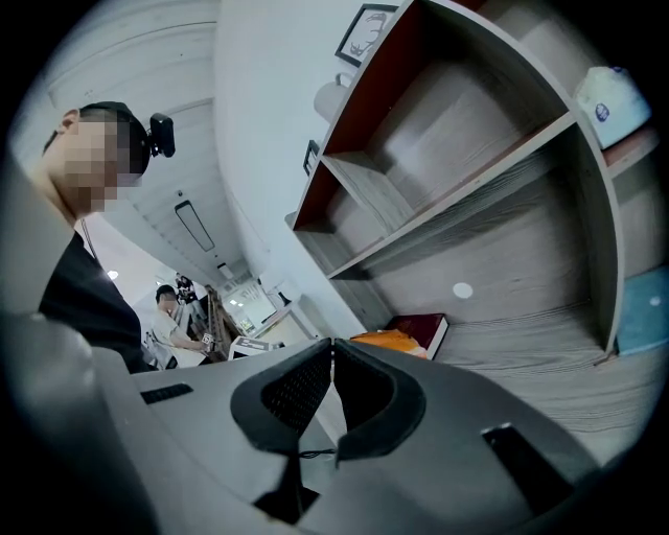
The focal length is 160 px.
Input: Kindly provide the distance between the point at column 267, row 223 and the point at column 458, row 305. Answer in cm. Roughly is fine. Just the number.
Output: 120
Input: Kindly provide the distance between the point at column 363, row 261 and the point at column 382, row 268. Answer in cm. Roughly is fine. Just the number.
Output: 7
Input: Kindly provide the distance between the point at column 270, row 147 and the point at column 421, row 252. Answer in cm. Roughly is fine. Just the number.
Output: 74
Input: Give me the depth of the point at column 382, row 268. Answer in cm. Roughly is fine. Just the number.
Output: 51
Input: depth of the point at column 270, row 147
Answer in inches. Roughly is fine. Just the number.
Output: 23
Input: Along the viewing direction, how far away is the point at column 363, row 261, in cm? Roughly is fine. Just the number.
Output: 54
